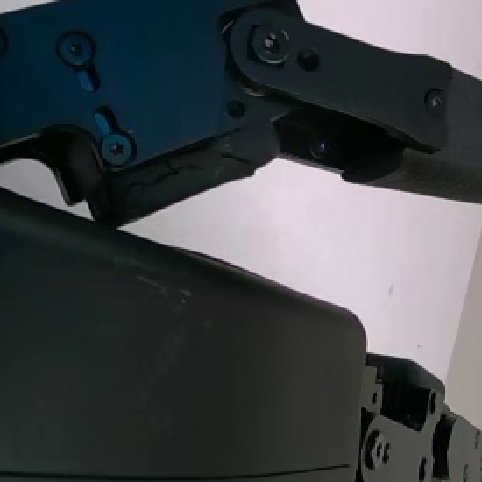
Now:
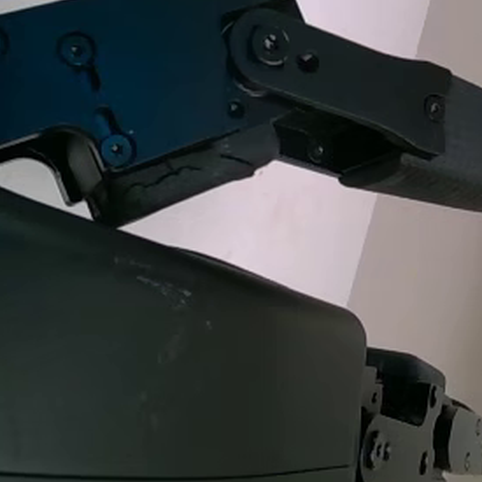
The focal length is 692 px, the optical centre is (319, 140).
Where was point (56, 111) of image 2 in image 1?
on the gripper
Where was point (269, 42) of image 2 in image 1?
on the gripper
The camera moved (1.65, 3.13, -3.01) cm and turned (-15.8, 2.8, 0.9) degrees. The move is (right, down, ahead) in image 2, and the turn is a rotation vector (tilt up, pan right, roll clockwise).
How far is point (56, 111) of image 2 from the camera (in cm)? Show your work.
Same point in image 1: it moves with the camera, so can't triangulate
Depth by eye ≈ 7.4 cm
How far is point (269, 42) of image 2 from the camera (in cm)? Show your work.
Same point in image 1: it moves with the camera, so can't triangulate
Depth by eye ≈ 8.7 cm
